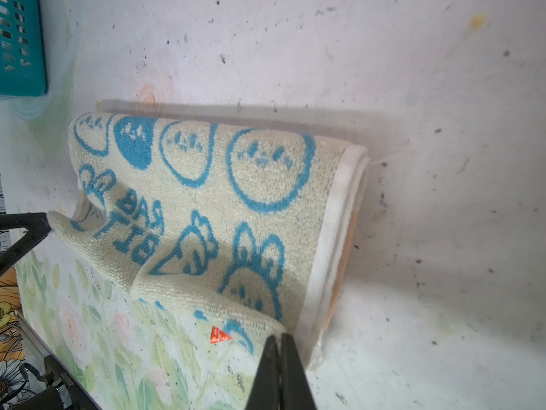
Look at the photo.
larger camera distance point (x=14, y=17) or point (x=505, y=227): point (x=14, y=17)
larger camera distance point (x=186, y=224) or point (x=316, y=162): point (x=186, y=224)
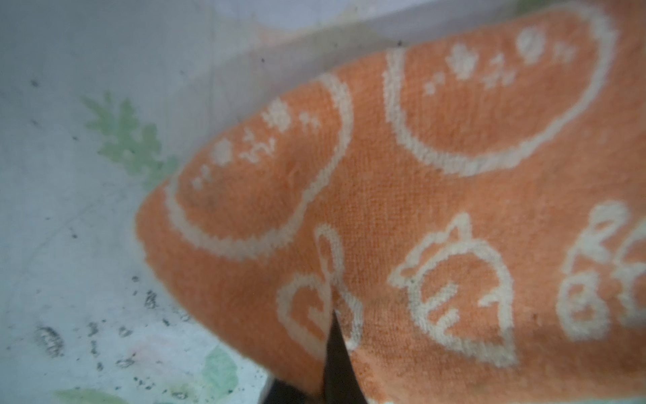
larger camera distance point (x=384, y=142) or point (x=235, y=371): point (x=235, y=371)
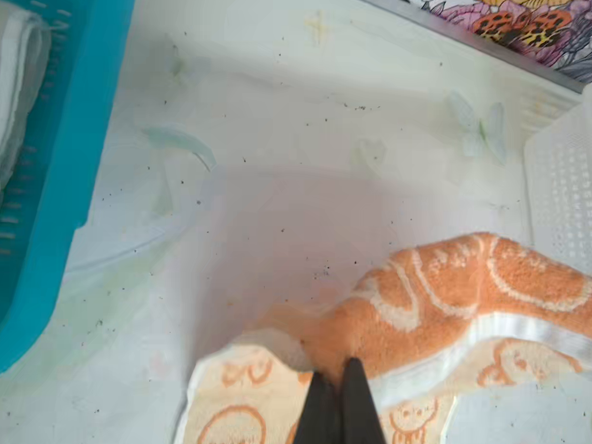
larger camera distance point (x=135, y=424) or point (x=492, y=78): point (x=492, y=78)
